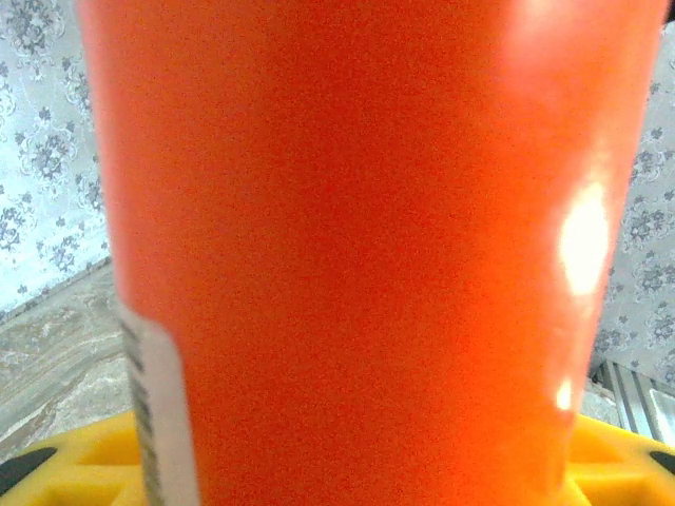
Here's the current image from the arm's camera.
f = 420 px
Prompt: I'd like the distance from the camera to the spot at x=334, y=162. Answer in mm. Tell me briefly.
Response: Close to 41 mm.

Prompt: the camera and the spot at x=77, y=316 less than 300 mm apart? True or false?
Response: false

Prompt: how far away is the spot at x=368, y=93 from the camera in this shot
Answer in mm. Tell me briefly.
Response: Depth: 39 mm.

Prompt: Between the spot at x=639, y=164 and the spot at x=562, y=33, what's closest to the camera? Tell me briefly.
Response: Closer: the spot at x=562, y=33

